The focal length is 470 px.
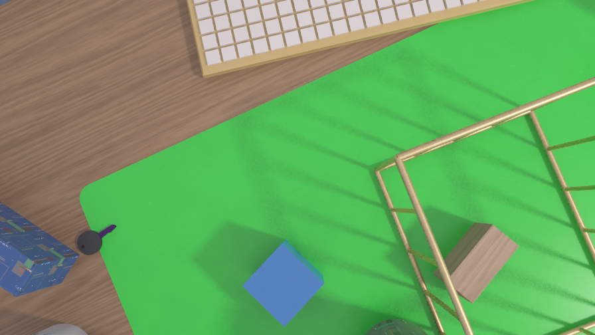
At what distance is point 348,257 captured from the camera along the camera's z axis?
535 millimetres

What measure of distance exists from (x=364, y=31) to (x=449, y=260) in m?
0.28

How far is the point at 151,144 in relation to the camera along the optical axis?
0.56 m

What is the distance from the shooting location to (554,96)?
39.7 cm

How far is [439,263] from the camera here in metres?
0.39

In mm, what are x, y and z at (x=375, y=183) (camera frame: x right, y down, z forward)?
(91, 18, 541)

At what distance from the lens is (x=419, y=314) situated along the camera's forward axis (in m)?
0.53

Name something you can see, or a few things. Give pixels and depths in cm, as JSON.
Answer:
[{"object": "key", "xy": [92, 240], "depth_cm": 54.4}, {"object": "block", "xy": [284, 282], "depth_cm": 47.7}]

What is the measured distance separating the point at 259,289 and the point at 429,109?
0.28m

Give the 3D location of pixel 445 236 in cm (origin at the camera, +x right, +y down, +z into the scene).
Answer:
(16.9, 7.9, 53.3)

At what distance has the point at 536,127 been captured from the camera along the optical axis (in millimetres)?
532

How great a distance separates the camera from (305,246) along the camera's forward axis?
1.765 ft

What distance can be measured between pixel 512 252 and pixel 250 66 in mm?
353

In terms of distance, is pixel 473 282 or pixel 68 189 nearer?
pixel 473 282

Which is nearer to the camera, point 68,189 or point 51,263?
point 51,263

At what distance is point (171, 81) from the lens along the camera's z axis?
56.0 centimetres

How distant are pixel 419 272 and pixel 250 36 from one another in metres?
0.33

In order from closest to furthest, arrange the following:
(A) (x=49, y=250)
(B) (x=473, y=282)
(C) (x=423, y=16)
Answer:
1. (B) (x=473, y=282)
2. (A) (x=49, y=250)
3. (C) (x=423, y=16)
